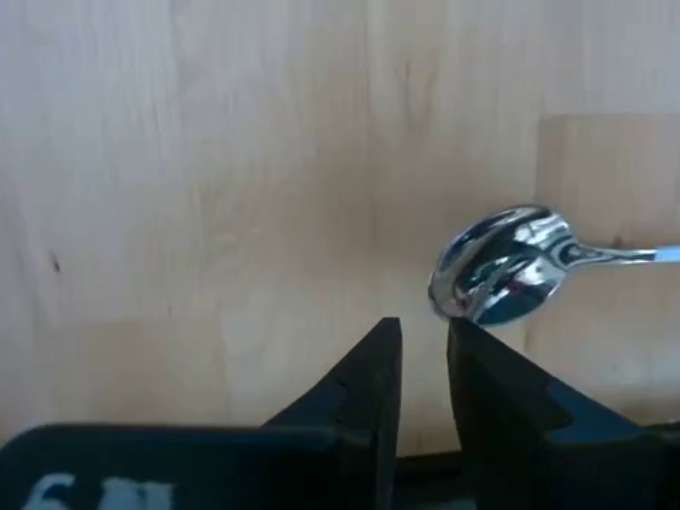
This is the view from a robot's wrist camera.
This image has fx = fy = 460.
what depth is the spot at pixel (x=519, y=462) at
about 6.1 cm
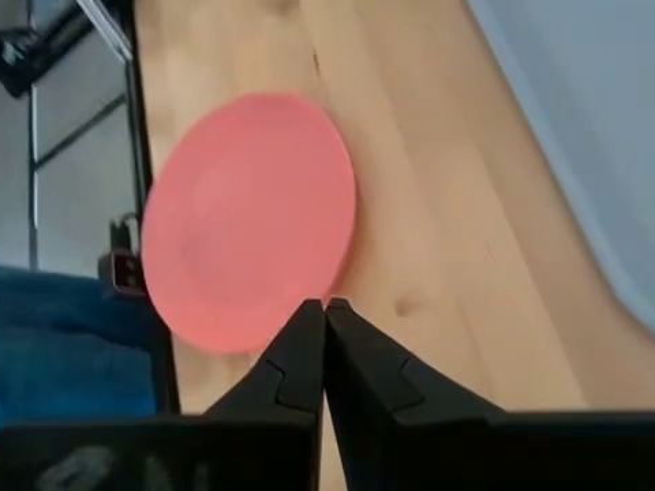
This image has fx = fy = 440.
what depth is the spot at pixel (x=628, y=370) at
about 26.2 cm
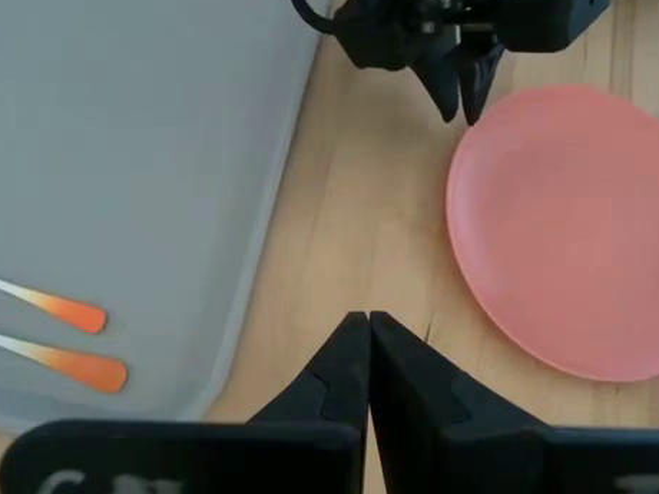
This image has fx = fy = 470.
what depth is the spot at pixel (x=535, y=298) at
about 36.8 cm
